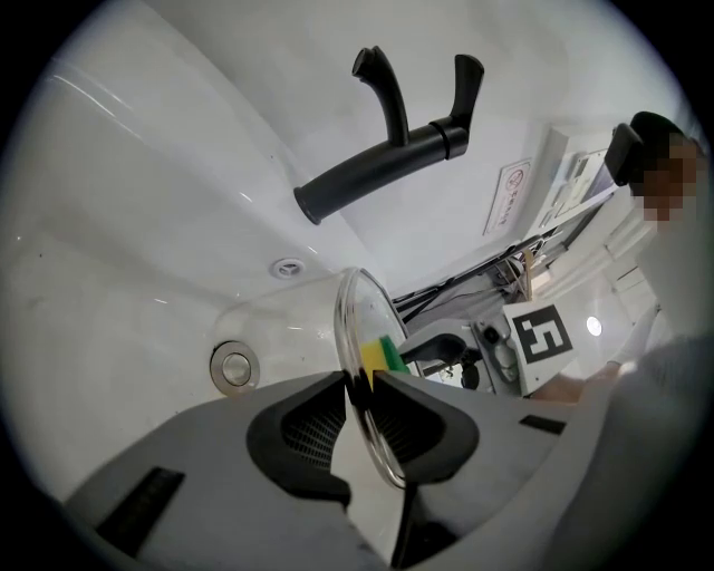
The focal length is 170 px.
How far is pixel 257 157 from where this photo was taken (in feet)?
0.332

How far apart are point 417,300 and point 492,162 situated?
491 millimetres

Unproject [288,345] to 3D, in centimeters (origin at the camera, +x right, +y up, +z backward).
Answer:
(-9.8, -8.5, -21.7)

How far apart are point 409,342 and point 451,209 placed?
31.4 cm

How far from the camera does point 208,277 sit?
0.348ft

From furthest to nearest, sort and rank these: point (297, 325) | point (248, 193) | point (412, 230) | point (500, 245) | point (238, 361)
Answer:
1. point (500, 245)
2. point (412, 230)
3. point (297, 325)
4. point (238, 361)
5. point (248, 193)

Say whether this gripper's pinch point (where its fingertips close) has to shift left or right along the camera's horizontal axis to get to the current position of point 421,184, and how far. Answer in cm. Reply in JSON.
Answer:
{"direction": "right", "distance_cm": 10.3}

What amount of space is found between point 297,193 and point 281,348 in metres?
0.190

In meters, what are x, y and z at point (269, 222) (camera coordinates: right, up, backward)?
(-0.062, 0.043, -0.104)

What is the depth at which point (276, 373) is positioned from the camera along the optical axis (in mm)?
186

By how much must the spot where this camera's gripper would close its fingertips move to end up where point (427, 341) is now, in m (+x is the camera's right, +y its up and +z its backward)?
(0.077, -0.017, -0.082)

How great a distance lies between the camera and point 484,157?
22.9cm

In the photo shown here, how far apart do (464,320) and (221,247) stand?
0.257 m

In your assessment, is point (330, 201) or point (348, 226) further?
point (348, 226)

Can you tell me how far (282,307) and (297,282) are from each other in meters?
0.050

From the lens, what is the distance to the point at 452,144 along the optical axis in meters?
0.114

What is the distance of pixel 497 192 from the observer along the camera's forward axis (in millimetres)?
313

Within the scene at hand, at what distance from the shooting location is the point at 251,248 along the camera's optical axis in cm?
11.0

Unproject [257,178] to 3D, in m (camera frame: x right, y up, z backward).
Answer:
(-0.073, 0.076, -0.098)

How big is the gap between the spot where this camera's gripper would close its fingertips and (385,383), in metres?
0.024

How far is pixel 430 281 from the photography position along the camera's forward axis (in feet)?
2.014

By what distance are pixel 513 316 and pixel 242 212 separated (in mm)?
262

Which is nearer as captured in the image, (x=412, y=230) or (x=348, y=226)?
(x=348, y=226)

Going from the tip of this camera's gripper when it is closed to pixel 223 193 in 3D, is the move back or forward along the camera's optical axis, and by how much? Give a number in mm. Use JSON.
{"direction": "back", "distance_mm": 37}

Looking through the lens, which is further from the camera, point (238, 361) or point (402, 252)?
point (402, 252)

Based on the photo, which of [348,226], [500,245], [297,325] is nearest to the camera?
[297,325]

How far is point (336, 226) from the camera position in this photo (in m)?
0.221
